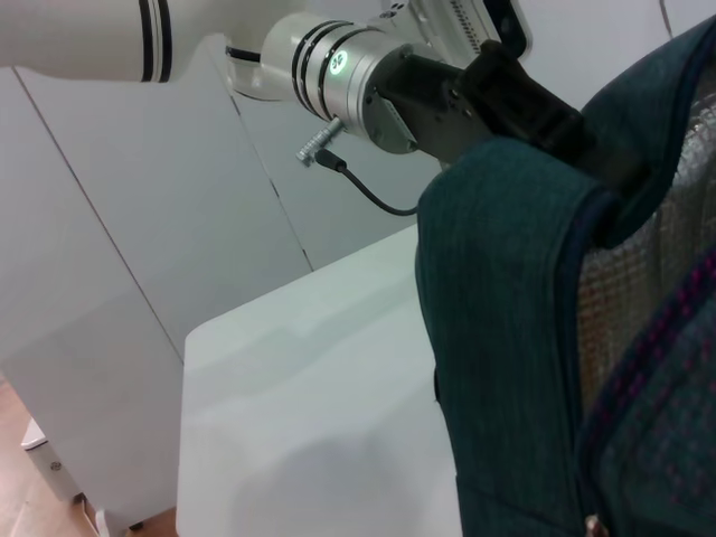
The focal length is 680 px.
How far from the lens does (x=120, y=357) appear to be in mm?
1557

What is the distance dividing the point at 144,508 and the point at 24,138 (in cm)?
95.6

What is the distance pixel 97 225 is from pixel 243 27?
1.107 meters

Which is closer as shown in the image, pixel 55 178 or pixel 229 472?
pixel 229 472

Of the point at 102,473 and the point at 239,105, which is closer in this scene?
the point at 239,105

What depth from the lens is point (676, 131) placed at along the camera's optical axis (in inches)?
9.61

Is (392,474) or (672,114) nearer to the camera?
(672,114)

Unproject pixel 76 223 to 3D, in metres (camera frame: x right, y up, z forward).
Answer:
(-0.607, 0.102, 1.436)

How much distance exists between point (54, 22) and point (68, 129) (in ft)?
3.529

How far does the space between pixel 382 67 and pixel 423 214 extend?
0.164m

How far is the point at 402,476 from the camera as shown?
1.231 ft

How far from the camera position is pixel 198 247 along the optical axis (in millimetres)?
1488

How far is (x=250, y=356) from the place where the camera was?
61.8 centimetres

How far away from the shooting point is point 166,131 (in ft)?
4.584

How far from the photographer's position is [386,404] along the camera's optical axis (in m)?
0.449

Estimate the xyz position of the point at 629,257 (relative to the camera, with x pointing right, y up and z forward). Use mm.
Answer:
(94, 5, 242)

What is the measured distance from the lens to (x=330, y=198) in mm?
1487

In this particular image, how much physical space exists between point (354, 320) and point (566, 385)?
405 millimetres

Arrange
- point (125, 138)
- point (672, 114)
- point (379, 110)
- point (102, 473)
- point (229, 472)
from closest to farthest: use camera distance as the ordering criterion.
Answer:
point (672, 114) → point (379, 110) → point (229, 472) → point (125, 138) → point (102, 473)

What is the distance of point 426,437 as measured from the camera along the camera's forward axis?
400mm

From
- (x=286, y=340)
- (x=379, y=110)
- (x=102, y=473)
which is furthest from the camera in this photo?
(x=102, y=473)

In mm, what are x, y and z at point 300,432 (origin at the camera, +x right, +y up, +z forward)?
(-44, -110, 461)

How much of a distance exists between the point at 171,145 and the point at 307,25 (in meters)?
1.056
